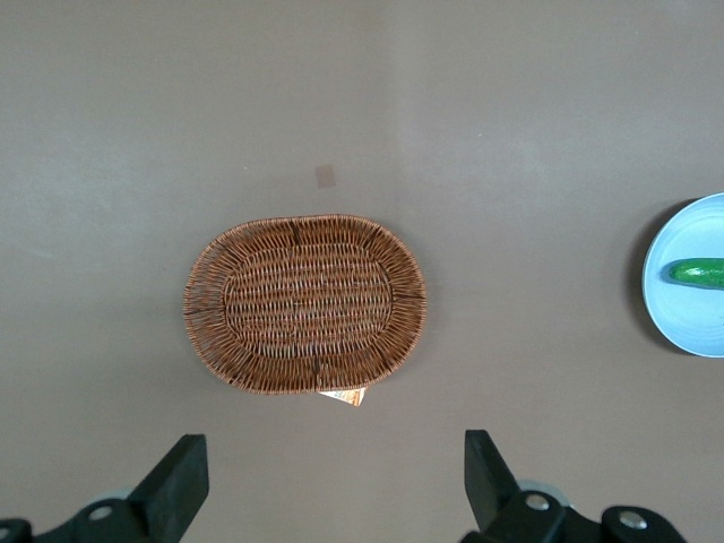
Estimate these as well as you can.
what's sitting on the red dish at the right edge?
The dish is light blue, not red, and it has a long green cucumber-like item on it.
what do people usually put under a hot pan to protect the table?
A trivet
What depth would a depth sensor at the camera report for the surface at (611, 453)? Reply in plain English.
Measured from the camera, the surface at (611, 453) is 619 mm away.
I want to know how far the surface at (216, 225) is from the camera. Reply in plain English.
The depth of the surface at (216, 225) is 567 mm.
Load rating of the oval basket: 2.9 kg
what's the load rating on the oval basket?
The oval basket is rated for 2.9 kg.
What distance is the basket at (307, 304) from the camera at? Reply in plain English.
Measured from the camera, the basket at (307, 304) is 573 mm away.
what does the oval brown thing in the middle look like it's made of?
It looks like woven wicker.
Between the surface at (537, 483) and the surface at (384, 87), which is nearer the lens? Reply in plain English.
Comparing how far the surface at (384, 87) and the surface at (537, 483) are from the camera, the nearer is the surface at (384, 87).
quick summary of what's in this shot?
An oval brown wicker basket sits on a plain grey surface with a bit of printed paper poking out from under it, a light blue dish holding a green cucumber-like item is at the right edge, and black gripper fingers show at the bottom.
